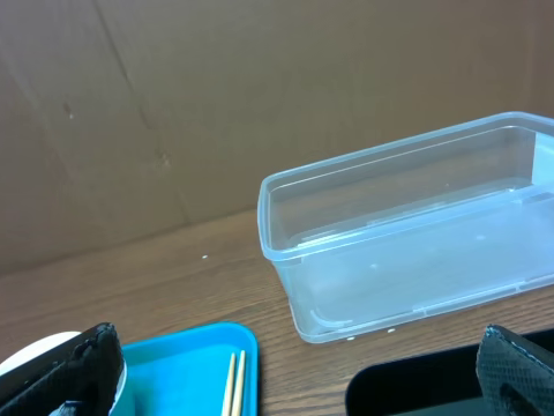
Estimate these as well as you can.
**Question:** Estimate the camera's range to the spot at pixel (389, 254). Measure in centimeters.
**Answer:** 29.7 centimeters

**Question:** how far away is the spot at pixel (458, 381) from the spot at pixel (389, 254)
Measure in centimeters.
**Answer:** 10.1 centimeters

**Question:** How far away from the viewer does the spot at pixel (209, 350) sit? Measure in centimeters.
**Answer:** 36.8 centimeters

**Question:** What's the distance from my viewpoint to the spot at pixel (521, 64)? Measure in centimeters.
**Answer:** 55.7 centimeters

**Question:** How far is the spot at pixel (458, 381) from me, looking through this camera? Measure in centimeters.
**Answer:** 24.6 centimeters

**Question:** From the spot at pixel (521, 60), how far is the spot at pixel (19, 186)? Measure in centimeters.
**Answer:** 81.6 centimeters

**Question:** How far from the camera would you say the spot at pixel (521, 60) is? Measure in centimeters.
**Answer:** 55.5 centimeters

